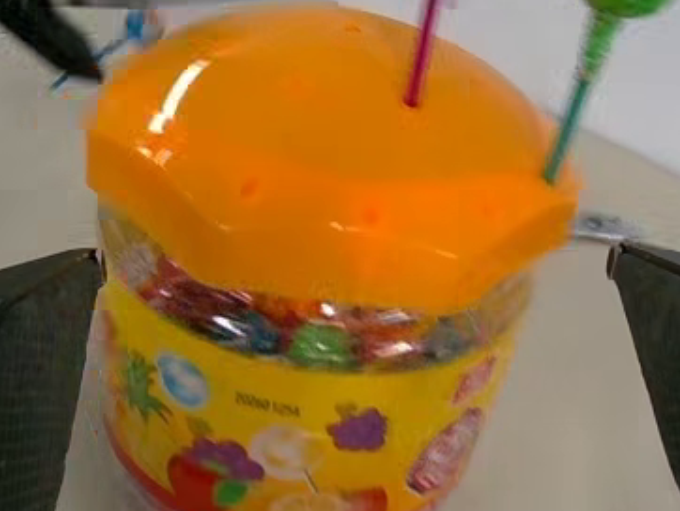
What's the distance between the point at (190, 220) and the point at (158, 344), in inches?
1.7 in
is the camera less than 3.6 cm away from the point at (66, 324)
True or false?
false
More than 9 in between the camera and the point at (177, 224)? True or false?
false
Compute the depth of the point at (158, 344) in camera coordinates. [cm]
19.1 cm
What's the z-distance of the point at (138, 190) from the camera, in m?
0.173 m
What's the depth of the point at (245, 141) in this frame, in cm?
16.5 cm
